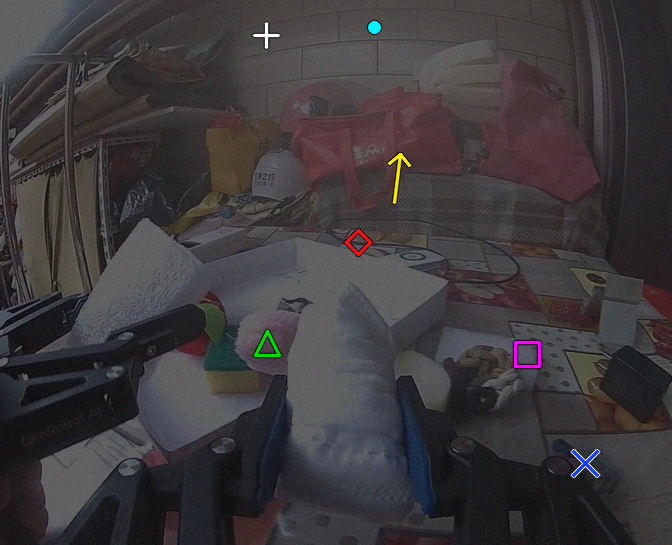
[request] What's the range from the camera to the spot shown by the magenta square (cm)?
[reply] Approximately 23.7 cm
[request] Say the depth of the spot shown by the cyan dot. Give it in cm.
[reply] Approximately 89.0 cm
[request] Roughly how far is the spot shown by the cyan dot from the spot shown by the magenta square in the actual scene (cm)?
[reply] Approximately 112.8 cm
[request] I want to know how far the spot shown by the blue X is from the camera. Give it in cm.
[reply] Approximately 13.7 cm
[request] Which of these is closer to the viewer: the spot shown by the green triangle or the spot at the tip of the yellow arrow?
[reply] The spot shown by the green triangle
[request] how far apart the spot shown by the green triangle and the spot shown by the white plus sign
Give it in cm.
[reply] Approximately 126.7 cm
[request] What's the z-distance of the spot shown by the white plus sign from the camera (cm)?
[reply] Approximately 99.2 cm
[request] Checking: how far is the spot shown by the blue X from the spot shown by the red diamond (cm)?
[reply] Approximately 52.0 cm
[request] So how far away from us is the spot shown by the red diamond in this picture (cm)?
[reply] Approximately 61.1 cm
